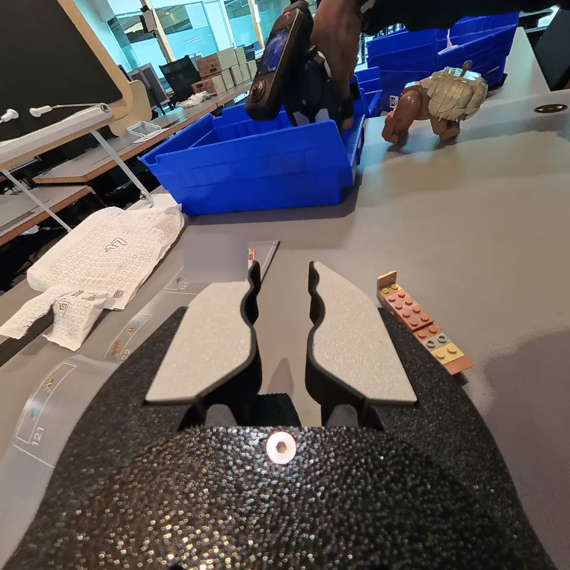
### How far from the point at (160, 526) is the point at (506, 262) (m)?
Looks like 0.264 meters.

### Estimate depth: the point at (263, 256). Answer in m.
Estimated at 0.282 meters.

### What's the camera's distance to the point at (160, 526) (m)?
Roughly 0.039 meters from the viewpoint.

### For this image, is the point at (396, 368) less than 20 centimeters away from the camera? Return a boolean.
true

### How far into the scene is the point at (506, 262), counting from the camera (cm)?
It's 19.8 centimeters away.

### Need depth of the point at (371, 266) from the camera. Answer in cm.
The camera is 23.2 centimeters from the point at (371, 266).

